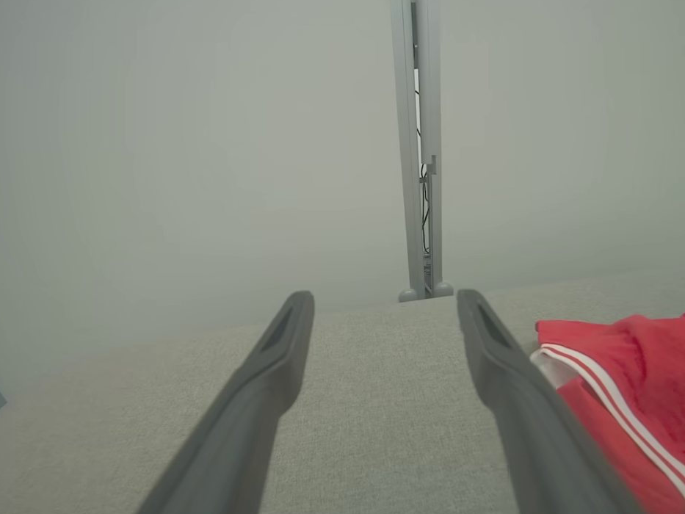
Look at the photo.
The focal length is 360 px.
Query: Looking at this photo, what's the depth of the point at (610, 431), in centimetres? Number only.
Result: 18.3
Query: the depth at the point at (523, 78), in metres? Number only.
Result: 0.593
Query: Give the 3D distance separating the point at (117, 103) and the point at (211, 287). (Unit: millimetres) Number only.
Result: 345
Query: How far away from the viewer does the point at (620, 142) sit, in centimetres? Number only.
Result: 61.9
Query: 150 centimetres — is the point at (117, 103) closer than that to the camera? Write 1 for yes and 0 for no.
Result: 1
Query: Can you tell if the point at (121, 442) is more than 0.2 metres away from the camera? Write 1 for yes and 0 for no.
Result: 1
